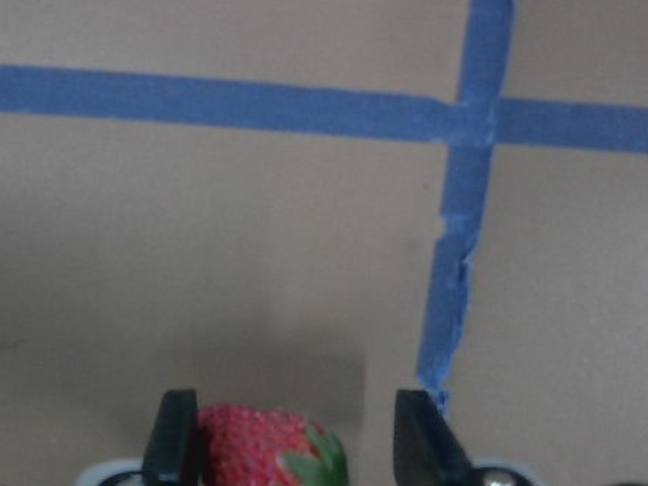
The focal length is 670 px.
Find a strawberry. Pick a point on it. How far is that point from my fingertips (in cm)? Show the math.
Where the fingertips would meet: at (299, 436), depth ≈ 15.9 cm
Strawberry: at (275, 473), depth ≈ 13.4 cm
Forward = object depth - fingertip depth = 13.4 - 15.9 = -2.5 cm
Right of the fingertips ≈ -0.6 cm
Down from the fingertips ≈ 0.1 cm
Straight-line distance = √(forward² + right² + down²) = √((-2.5)² + (-0.6)² + 0.1²) = 2.6 cm
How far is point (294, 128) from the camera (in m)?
0.14
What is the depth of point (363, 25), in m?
0.14
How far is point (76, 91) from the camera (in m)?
0.14
